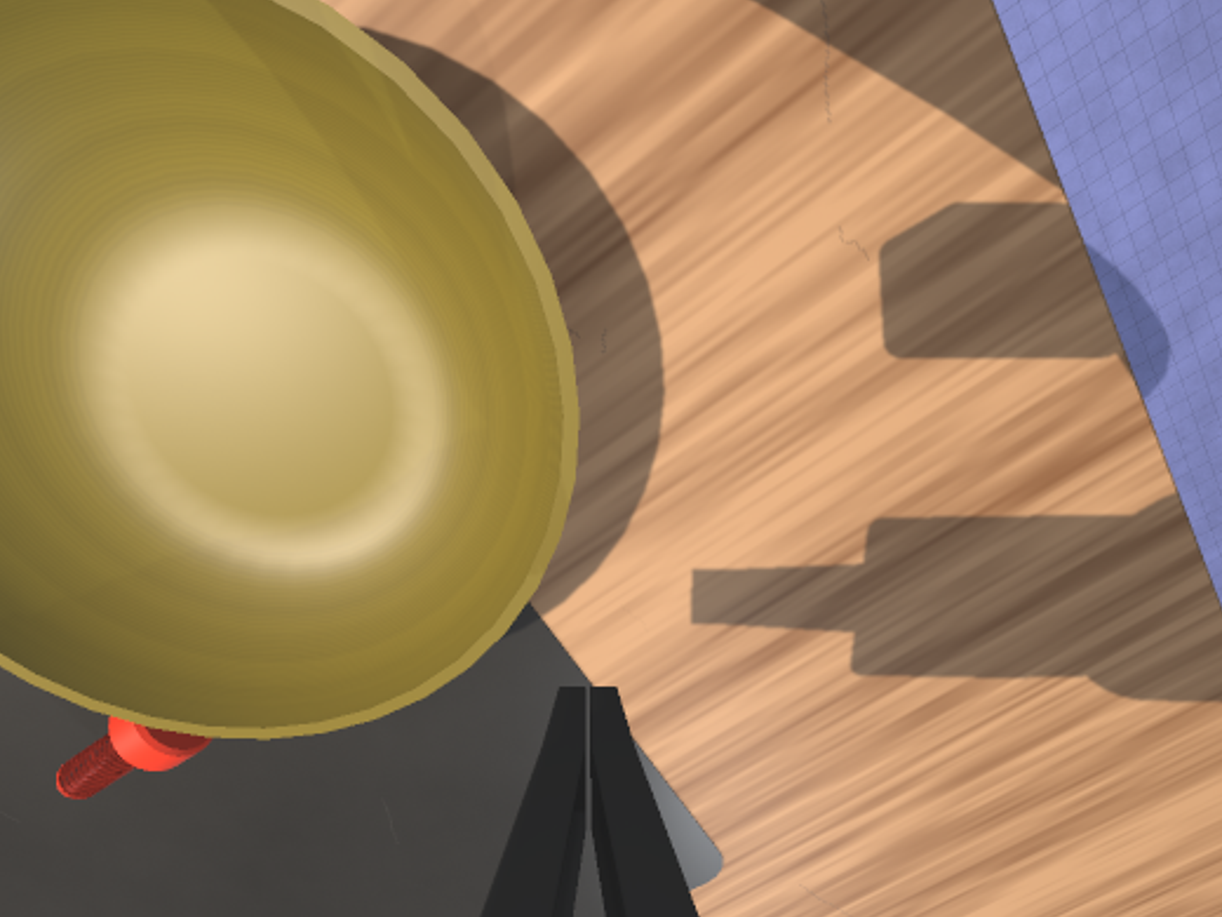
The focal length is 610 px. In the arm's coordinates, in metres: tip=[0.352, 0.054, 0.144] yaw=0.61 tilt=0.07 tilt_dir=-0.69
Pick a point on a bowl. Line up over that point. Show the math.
Bowl: pixel (189, 342)
Where the gripper would land: (583, 585)
Gap right in the image ~ -0.087 m
Gap up in the image ~ 0.064 m
Image right, in the arm's axes = (cos(yaw), sin(yaw)) = (cos(0.61), sin(0.61)) = (0.820, 0.573)
Image up, in the arm's axes = (-sin(yaw), cos(yaw)) = (-0.573, 0.820)
Move = gap right * image right + gap up * image up = -0.087 * (0.820, 0.573) + 0.064 * (-0.573, 0.820) = (-0.108, 0.003) m
Goal = tip + move = (0.352, 0.054) + (-0.108, 0.003) = (0.244, 0.057) m
Length of the move = sqrt((-0.108)**2 + 0.003**2) = 0.108 m
Lined up before the move (within 0.02 m)? 0.108 >= 0.02, so no
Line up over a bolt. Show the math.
Bolt: pixel (132, 748)
Where the gripper would land: (583, 585)
Gap right in the image ~ -0.112 m
Gap up in the image ~ -0.031 m
Image right, in the arm's axes = (cos(yaw), sin(yaw)) = (cos(0.61), sin(0.61)) = (0.820, 0.573)
Image up, in the arm's axes = (-sin(yaw), cos(yaw)) = (-0.573, 0.820)
Move = gap right * image right + gap up * image up = -0.112 * (0.820, 0.573) + (-0.031) * (-0.573, 0.820) = (-0.074, -0.090) m
Goal = tip + move = (0.352, 0.054) + (-0.074, -0.090) = (0.278, -0.036) m
Length of the move = sqrt((-0.074)**2 + (-0.090)**2) = 0.117 m
Lined up before the move (within 0.02 m)? 0.117 >= 0.02, so no
